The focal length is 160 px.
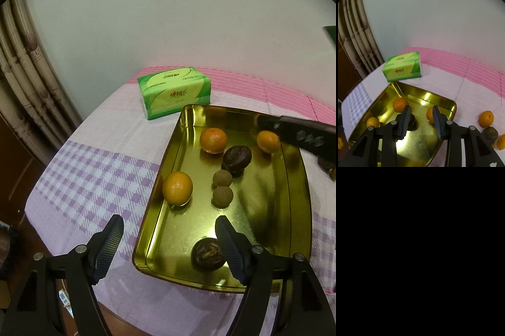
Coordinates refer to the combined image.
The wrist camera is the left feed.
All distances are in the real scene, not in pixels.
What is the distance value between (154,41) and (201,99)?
1.071 ft

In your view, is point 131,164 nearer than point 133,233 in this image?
No

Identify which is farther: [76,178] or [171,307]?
[76,178]

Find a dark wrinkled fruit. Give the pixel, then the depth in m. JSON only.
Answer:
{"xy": [207, 254], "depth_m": 0.135}

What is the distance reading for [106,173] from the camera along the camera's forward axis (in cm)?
24.0

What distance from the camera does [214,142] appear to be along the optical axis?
8.17 inches

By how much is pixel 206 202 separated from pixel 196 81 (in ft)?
0.70

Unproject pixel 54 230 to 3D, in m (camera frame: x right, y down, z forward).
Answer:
(-0.185, 0.099, 0.195)

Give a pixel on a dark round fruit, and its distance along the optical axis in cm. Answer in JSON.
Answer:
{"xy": [236, 158], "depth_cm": 18.9}

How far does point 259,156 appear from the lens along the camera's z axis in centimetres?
21.5

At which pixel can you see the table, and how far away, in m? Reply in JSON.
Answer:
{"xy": [90, 176], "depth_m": 0.244}

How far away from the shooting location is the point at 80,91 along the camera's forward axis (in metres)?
0.74

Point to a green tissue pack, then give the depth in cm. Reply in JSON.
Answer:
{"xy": [174, 93], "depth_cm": 26.6}

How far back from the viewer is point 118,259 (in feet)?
0.54

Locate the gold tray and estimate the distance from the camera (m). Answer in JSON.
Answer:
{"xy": [160, 207], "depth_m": 0.185}

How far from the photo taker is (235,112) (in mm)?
219

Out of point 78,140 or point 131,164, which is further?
point 78,140

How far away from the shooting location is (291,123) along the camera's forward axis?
7.7 cm

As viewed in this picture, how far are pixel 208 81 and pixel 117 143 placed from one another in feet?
0.67

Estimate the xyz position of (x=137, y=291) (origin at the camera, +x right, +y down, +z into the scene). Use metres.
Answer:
(-0.036, 0.141, 0.140)

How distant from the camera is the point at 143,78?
0.29 metres

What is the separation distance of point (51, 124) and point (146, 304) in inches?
41.11
